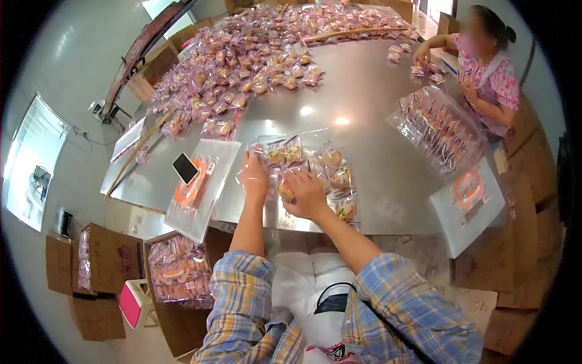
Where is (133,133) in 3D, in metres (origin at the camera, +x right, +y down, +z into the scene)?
(-1.178, -0.355, 1.030)

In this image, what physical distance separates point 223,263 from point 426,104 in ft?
2.84

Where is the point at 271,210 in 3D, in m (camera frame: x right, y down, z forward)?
(-0.051, 0.100, 0.604)

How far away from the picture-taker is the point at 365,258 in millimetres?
335

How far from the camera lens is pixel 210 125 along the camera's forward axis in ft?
2.48

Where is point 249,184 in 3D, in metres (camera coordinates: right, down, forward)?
(-0.099, 0.010, 0.484)

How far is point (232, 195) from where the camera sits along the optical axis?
0.64 meters

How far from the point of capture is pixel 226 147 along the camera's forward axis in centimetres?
72.6

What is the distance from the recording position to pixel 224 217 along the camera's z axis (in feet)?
2.00

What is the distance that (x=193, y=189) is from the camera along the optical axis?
664mm

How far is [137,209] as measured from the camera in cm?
145.6

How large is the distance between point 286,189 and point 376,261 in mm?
305

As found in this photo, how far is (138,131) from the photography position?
1030 mm

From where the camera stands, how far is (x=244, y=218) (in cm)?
42.9

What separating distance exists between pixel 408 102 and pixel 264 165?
0.60m
